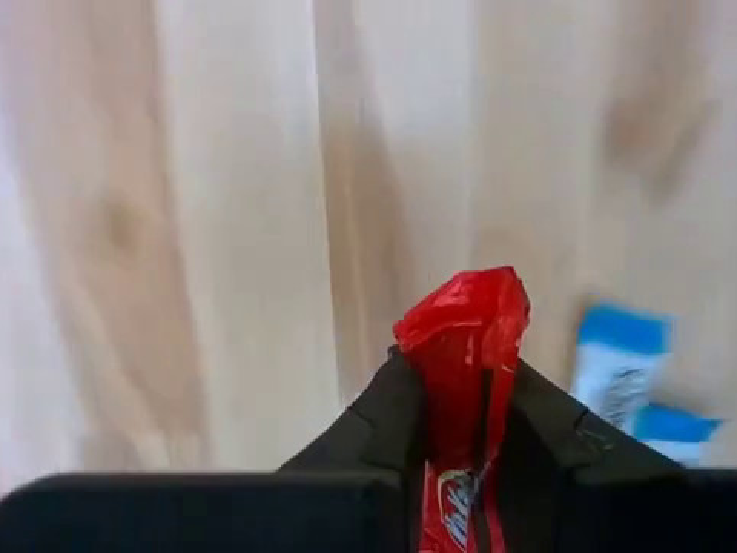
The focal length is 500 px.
1. is the camera less than 7 cm away from the spot at pixel (214, 31)
(yes/no)
No
2. Distance of the spot at pixel (570, 255) from camera < 39 cm? (yes/no)
Yes
3. Length of the straight line joining the spot at pixel (249, 206) and the spot at pixel (46, 252)? Reply in plain English.
The distance of the spot at pixel (249, 206) from the spot at pixel (46, 252) is about 6.0 cm.
4. How far from the camera would you say the spot at pixel (267, 68) is? Reply in plain English.
The z-distance from the camera to the spot at pixel (267, 68) is 14.5 cm.
